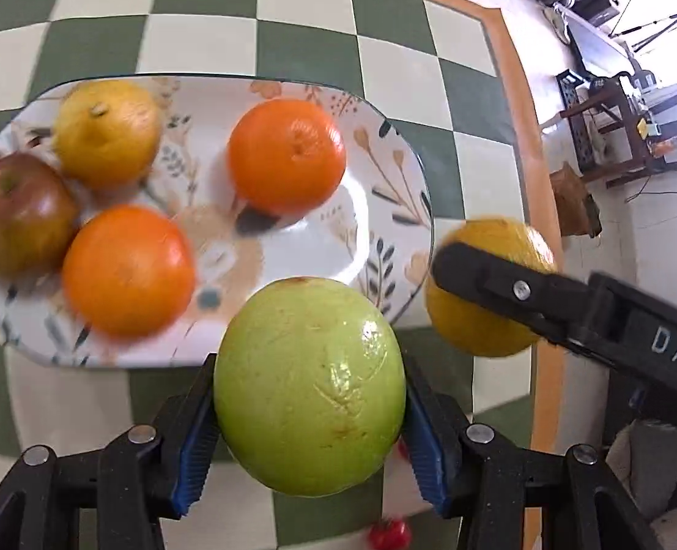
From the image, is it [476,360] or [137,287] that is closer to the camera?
[137,287]

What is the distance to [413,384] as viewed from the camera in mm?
99

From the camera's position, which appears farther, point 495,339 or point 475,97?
point 475,97

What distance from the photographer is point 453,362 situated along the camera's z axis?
263 mm

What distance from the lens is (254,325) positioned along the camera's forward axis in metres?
0.08

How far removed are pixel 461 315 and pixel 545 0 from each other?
265.0 cm

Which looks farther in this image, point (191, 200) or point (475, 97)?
point (475, 97)

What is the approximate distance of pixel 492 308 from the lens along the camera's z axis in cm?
11.9

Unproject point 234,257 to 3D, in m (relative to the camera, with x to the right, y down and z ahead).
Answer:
(-0.057, -0.009, 0.201)

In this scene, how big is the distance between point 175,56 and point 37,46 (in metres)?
0.11

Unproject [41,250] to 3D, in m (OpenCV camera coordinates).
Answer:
(-0.125, -0.009, 0.122)

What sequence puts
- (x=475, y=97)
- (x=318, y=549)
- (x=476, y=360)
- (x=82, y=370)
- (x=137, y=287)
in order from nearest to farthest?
(x=137, y=287) → (x=82, y=370) → (x=318, y=549) → (x=476, y=360) → (x=475, y=97)

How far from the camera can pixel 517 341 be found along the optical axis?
141 millimetres

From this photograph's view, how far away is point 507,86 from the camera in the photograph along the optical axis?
1.033 ft

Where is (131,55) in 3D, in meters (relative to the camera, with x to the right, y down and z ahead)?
(-0.134, -0.145, 0.187)

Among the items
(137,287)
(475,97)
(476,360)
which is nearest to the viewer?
(137,287)

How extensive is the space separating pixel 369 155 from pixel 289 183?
7.9cm

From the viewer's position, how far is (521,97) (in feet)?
1.05

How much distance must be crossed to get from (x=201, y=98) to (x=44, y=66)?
0.409 feet

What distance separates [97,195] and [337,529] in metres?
0.27

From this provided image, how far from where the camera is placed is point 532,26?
1608 millimetres

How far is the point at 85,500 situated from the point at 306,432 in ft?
0.17

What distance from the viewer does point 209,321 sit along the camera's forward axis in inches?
7.45
